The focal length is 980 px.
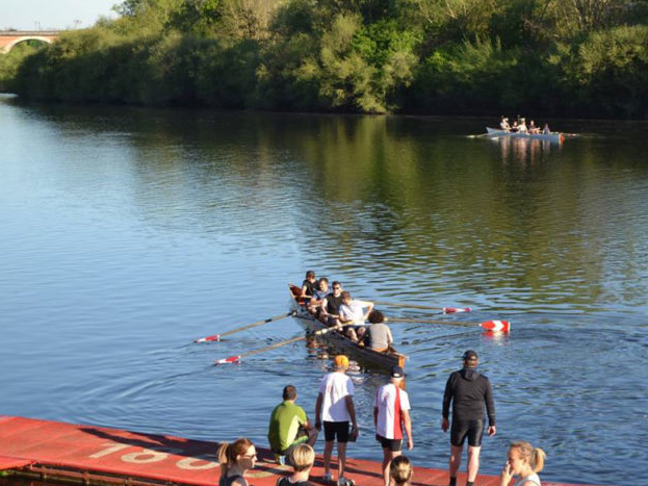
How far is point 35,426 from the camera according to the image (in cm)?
1786

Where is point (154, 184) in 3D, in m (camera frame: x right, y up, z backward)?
(-9.67, 3.33, -56.14)

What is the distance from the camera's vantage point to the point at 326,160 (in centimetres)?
6531

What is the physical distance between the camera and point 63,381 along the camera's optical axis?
75.6ft

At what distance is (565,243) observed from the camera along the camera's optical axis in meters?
36.4

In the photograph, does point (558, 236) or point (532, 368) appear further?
point (558, 236)

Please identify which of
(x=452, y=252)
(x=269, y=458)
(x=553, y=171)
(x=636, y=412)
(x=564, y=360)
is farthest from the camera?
(x=553, y=171)

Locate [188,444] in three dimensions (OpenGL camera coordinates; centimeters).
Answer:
(-230, -343, -1671)

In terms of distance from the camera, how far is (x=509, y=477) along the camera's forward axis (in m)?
10.3

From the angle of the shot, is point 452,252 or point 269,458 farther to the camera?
point 452,252

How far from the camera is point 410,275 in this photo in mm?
32102

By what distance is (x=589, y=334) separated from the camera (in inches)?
967

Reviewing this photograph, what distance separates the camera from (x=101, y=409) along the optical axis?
20.8 meters

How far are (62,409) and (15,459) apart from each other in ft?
16.5

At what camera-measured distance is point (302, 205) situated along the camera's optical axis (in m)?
47.6

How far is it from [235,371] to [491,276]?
11.3 meters

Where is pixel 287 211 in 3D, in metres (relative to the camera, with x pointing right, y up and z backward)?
(-1.70, 1.46, -45.86)

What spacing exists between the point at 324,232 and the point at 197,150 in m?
35.4

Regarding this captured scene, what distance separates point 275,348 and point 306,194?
26494 mm

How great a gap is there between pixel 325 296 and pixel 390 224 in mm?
15931

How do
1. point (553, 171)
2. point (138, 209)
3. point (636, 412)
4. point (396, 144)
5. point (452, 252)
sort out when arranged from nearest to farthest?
1. point (636, 412)
2. point (452, 252)
3. point (138, 209)
4. point (553, 171)
5. point (396, 144)

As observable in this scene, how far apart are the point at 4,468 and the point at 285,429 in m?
4.96

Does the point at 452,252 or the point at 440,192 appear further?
the point at 440,192
